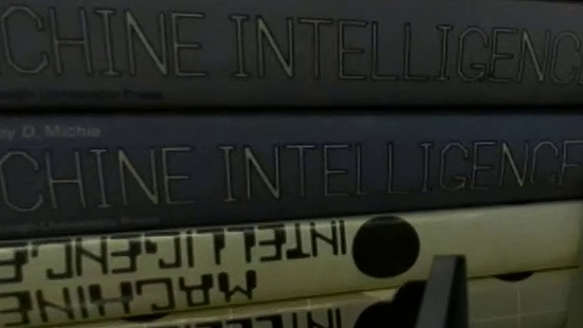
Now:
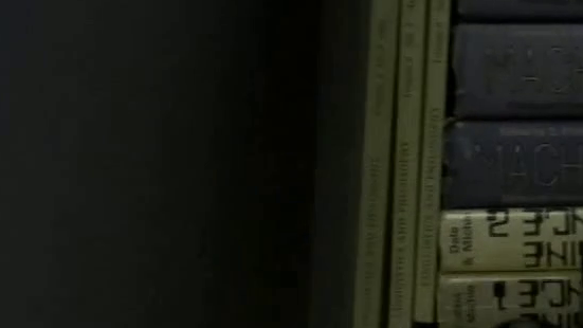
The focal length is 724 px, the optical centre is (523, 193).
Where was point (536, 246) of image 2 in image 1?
[19, 297]
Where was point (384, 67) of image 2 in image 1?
out of view
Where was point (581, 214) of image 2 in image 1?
[91, 246]
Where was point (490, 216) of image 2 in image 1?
out of view
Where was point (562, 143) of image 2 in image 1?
[45, 149]
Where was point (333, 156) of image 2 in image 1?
out of view
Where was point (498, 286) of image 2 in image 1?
out of view
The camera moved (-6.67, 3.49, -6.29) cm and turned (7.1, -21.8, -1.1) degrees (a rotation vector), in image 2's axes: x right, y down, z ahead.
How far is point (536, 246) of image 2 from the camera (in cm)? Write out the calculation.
Same point in image 1: (19, 297)
Lens distortion: small
Corrected for the turn = (19, 297) rotated by (-7.1, 21.8, 1.1) degrees = (347, 361)
Parallax in x = 347 − 536 = -189 px
Pixels from centre = 347 − 523 = -176 px
Depth = (focal length × move right − pixels from centre × move ahead) / parallax = (724 × (-6.67) − (-176) × (-6.29)) / (-189) = (-4829.08 − 1107.04) / (-189) = -5936.12 / (-189) = 31.4 cm
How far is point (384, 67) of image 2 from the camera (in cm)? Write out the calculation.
Same point in image 1: out of view, so can't triangulate
Estimated depth ≈ 30.4 cm
